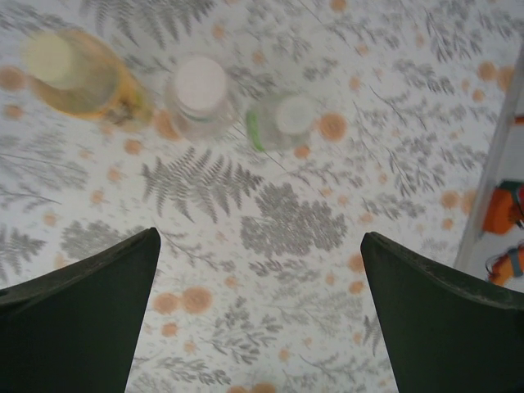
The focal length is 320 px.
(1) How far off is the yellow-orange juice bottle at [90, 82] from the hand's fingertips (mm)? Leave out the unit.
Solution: 160
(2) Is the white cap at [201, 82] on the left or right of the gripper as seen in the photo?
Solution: left
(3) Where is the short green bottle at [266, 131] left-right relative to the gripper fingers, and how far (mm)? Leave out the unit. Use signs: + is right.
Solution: 4
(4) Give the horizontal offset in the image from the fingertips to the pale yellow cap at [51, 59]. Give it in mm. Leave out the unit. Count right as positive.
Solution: -127
